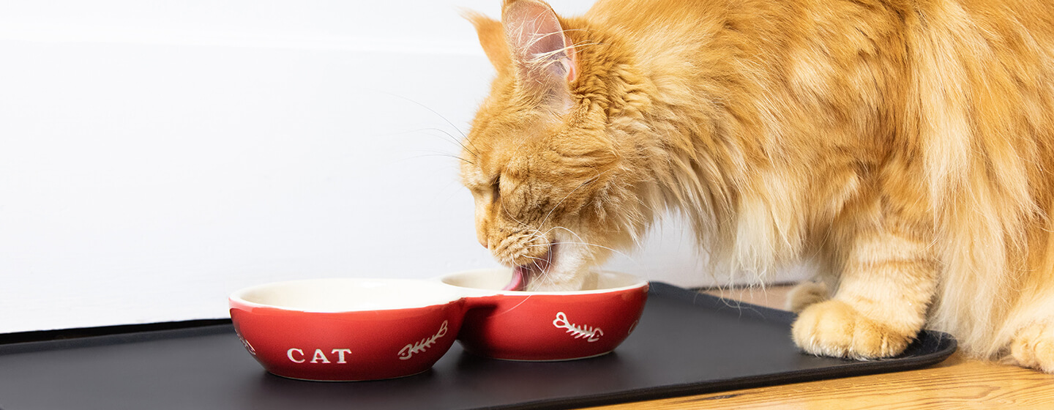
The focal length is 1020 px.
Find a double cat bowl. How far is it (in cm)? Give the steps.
Position in the image: (426, 323)
Endpoints: (236, 330), (641, 311)
Size in pixels = sqrt((641 - 236)^2 + (330 - 311)^2) = 405 px
Real size ≈ 23.5 cm
Distance = focal length * real size / size in pixels = 1020 * 23.5 / 405 = 59.2 cm
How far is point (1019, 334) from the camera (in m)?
0.642
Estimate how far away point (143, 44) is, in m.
0.748
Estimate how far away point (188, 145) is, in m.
0.768
